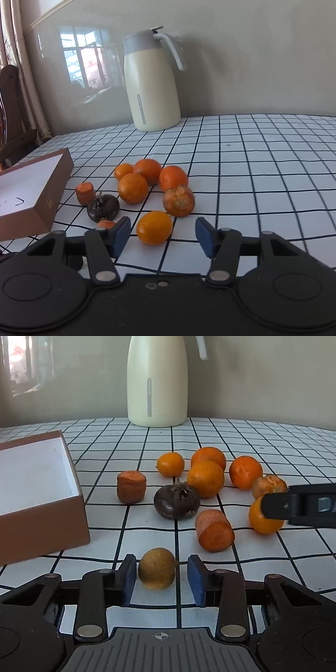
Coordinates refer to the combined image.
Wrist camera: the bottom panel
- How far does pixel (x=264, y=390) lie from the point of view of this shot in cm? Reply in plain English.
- The depth is 56.5cm.
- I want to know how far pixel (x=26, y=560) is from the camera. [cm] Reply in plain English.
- 17.3cm or so.
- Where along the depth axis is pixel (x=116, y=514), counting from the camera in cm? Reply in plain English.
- Its depth is about 23.3cm.
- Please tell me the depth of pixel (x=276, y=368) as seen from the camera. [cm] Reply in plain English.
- Roughly 53.0cm.
